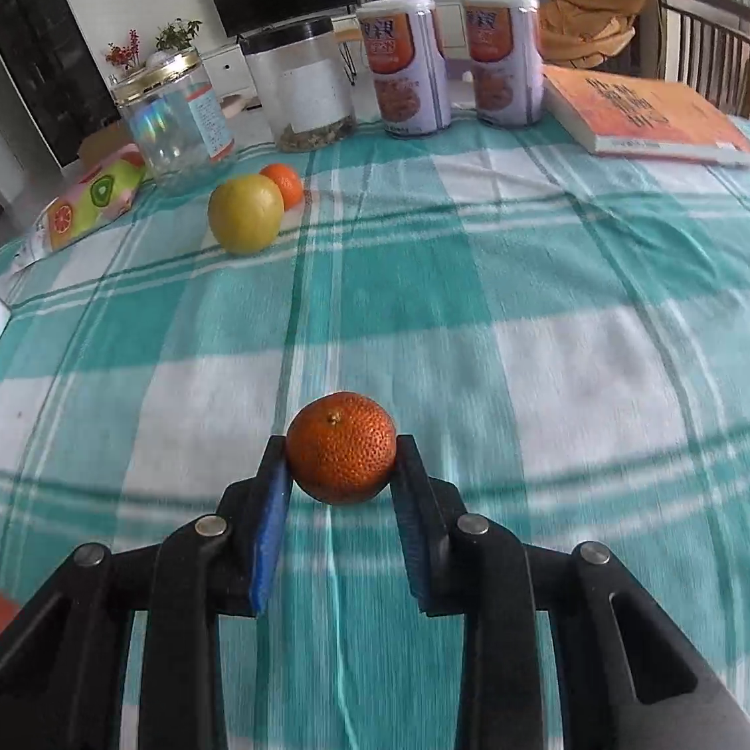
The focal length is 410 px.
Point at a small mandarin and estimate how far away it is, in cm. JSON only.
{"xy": [341, 446], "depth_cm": 10.0}
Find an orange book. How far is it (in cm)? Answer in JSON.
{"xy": [652, 116], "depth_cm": 23.2}
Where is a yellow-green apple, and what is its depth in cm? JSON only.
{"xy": [245, 214], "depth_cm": 22.8}
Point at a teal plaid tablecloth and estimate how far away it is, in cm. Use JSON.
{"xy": [533, 319], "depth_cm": 17.5}
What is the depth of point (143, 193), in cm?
37.8
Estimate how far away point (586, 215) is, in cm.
20.9
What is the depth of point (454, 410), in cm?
15.8
